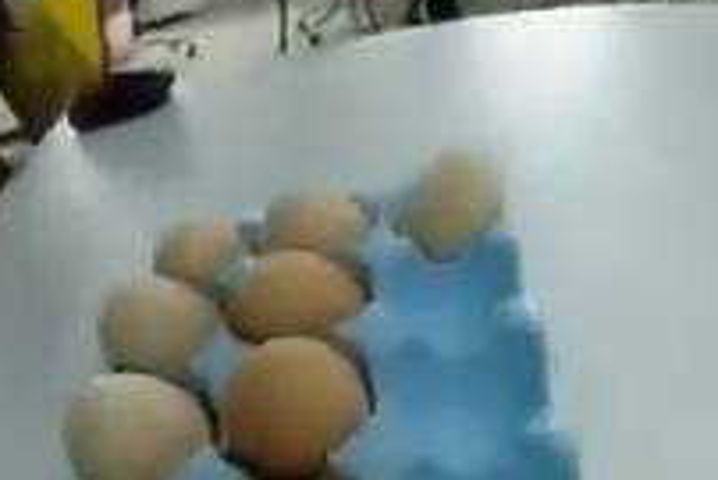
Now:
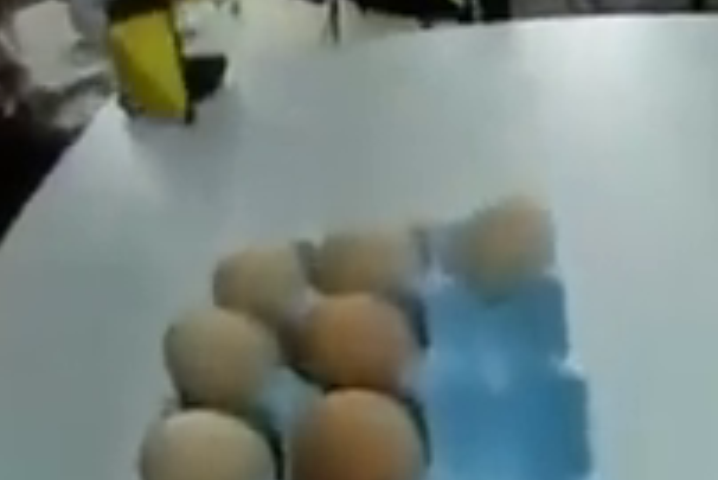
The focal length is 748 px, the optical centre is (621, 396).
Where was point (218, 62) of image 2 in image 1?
[166, 77]
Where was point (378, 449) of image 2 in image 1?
[315, 397]
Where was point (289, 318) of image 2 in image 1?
[229, 284]
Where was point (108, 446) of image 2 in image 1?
[48, 436]
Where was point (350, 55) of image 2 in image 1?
[298, 59]
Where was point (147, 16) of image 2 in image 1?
out of view
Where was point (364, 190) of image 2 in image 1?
[312, 176]
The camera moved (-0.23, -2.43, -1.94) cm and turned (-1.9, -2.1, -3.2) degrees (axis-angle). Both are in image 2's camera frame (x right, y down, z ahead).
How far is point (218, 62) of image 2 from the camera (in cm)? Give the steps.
In image 1: (166, 77)
Lens distortion: too large to triangulate
Depth by eye ≈ 48.7 cm
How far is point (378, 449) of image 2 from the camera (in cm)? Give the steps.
In image 1: (315, 397)
Lens distortion: too large to triangulate
Depth by eye ≈ 19.4 cm
